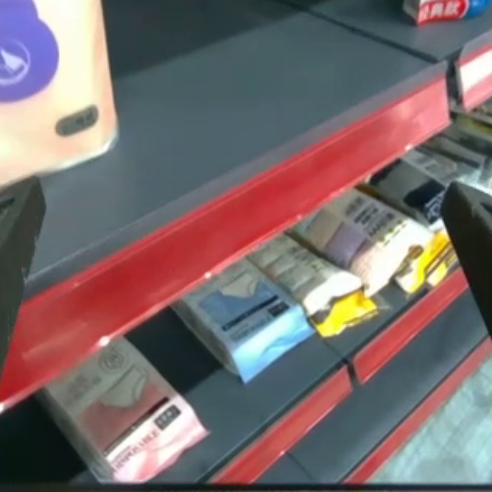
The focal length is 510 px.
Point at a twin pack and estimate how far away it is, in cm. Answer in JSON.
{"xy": [126, 421], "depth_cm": 57.5}
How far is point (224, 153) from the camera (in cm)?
30.0
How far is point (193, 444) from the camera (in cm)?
59.0
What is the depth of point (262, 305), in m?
0.69
